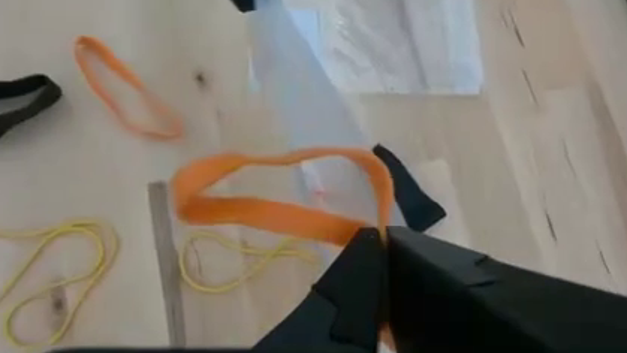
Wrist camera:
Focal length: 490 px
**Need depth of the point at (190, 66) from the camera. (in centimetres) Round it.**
29

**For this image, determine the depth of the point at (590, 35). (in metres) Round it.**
0.34

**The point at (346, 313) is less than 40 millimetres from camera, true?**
no

